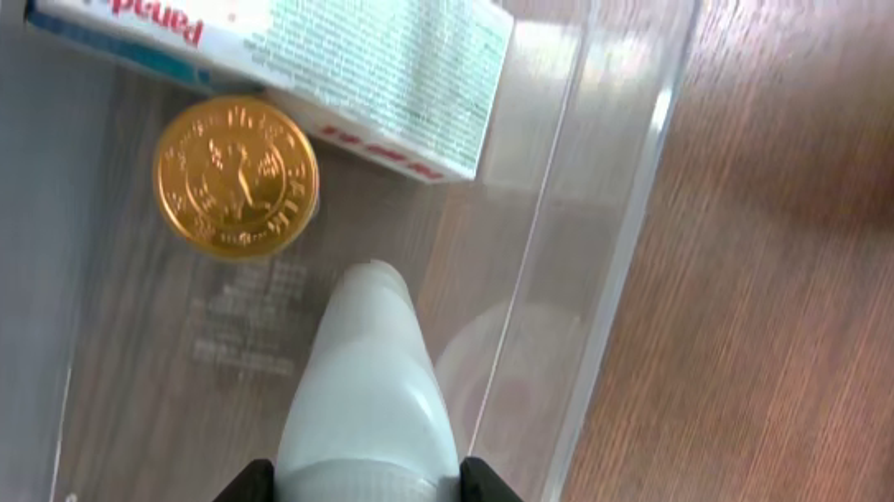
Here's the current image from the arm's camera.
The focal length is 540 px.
**A hand reaching in from which edge of the photo is more likely to knock the gold cap near [236, 176], right or left?
A: right
B: left**
B

**In a list sorted by increasing x-coordinate, would an object exactly at the image centre come before or after the gold cap near [236, 176]?
A: after
B: before**
A

